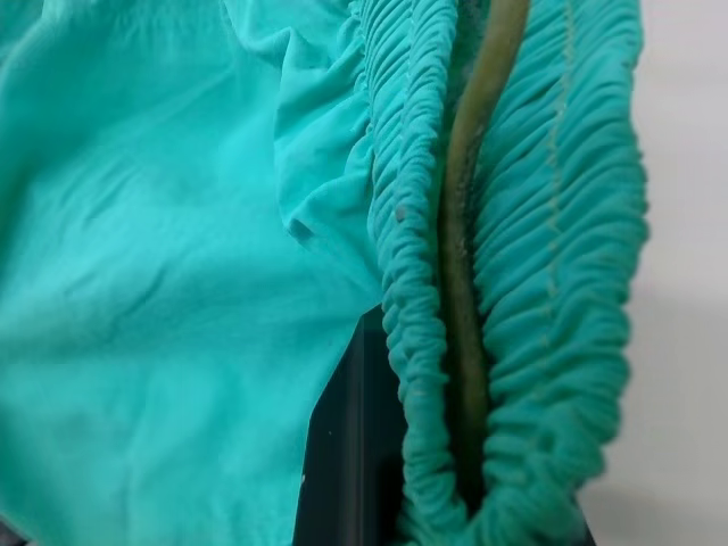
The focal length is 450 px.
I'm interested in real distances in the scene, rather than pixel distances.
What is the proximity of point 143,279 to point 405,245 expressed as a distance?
74 mm

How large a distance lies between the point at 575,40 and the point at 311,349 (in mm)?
75

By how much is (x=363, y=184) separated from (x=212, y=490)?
0.251 ft

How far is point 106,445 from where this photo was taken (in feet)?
0.367

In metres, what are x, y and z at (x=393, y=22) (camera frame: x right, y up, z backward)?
(0.006, 0.047, -0.083)

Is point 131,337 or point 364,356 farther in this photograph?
point 131,337

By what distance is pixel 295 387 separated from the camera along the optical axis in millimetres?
100

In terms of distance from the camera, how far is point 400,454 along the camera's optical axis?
0.195 feet

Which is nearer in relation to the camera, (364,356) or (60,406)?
(364,356)

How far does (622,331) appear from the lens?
0.061m

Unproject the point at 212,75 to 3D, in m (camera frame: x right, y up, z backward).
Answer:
(-0.044, 0.059, -0.130)

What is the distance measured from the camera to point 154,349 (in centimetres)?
11.0

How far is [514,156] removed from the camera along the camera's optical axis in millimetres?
62

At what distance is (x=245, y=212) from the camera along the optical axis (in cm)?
10.9

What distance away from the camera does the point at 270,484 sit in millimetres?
98

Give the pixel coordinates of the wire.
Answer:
(456, 228)

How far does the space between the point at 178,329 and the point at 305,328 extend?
0.033 m

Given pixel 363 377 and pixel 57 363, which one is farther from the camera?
pixel 57 363
